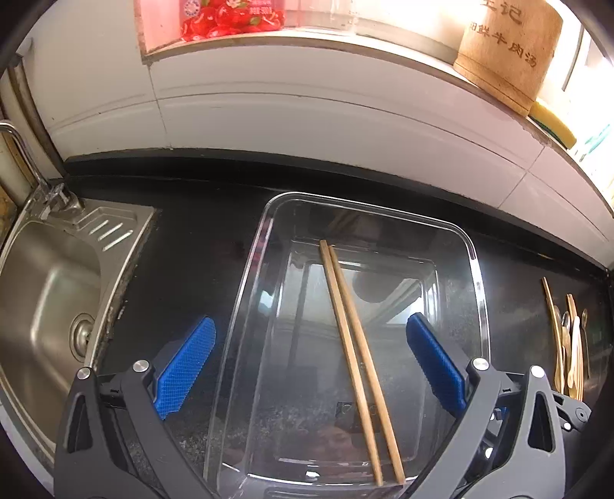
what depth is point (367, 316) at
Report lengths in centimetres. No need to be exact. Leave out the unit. 20
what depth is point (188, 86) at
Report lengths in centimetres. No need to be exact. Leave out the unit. 18
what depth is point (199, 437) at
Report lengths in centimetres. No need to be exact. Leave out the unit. 13
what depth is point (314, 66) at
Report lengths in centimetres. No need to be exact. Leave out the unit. 16
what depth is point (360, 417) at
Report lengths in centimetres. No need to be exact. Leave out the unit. 15
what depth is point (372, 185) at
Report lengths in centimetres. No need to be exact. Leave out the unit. 25
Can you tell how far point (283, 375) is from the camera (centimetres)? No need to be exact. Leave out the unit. 17
